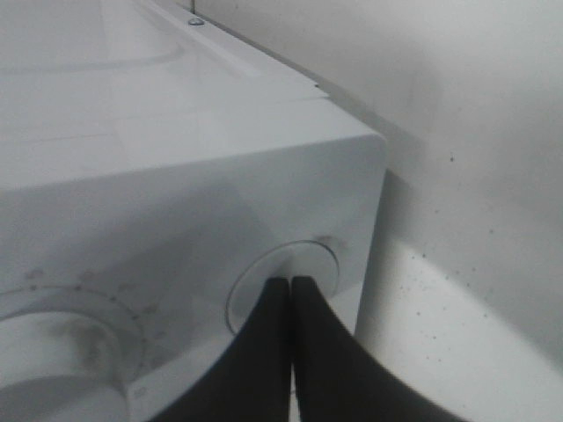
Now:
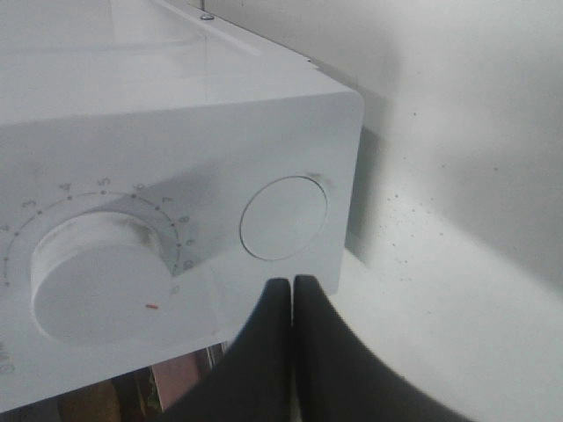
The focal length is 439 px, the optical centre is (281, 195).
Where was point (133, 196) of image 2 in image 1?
[77, 288]
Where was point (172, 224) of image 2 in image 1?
[134, 317]
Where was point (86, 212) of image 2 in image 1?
[8, 315]
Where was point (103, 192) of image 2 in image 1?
[33, 288]
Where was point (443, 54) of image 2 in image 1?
[497, 88]
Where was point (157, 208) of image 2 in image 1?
[112, 300]
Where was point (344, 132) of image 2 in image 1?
[362, 184]
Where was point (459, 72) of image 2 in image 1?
[521, 114]
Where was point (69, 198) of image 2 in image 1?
out of view
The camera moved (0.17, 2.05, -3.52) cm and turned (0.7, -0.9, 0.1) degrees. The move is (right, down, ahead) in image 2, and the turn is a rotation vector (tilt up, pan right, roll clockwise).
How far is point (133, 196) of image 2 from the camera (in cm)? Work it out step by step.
Match in image 1: (77, 288)
Lens distortion: small
Without the rotation = (77, 288) rotated by (-0.7, 0.9, -0.1) degrees = (85, 293)
Parallax in y = 293 - 196 = 97 px
Pixels from centre = 293 - 195 = 98 px
Depth = (focal length * move down - pixels from centre * move ahead) / parallax = (439 * 2.05 - 98 * (-3.52)) / 97 = (899.95 - (-344.96)) / 97 = 1244.91 / 97 = 12.8 cm
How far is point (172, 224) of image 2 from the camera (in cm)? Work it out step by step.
Match in image 1: (134, 317)
Lens distortion: small
Without the rotation = (134, 317) rotated by (-0.7, 0.9, -0.1) degrees = (141, 322)
Parallax in y = 322 - 224 = 98 px
Pixels from centre = 322 - 195 = 127 px
Depth = (focal length * move down - pixels from centre * move ahead) / parallax = (439 * 2.05 - 127 * (-3.52)) / 98 = (899.95 - (-447.04)) / 98 = 1346.99 / 98 = 13.7 cm
